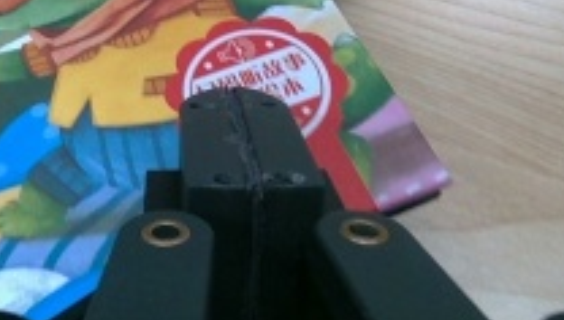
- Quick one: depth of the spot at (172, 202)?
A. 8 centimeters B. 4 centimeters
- A
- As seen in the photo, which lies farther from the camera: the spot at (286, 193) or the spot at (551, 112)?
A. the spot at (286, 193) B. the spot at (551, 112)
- B
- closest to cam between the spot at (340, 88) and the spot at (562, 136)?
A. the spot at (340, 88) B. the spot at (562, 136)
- A
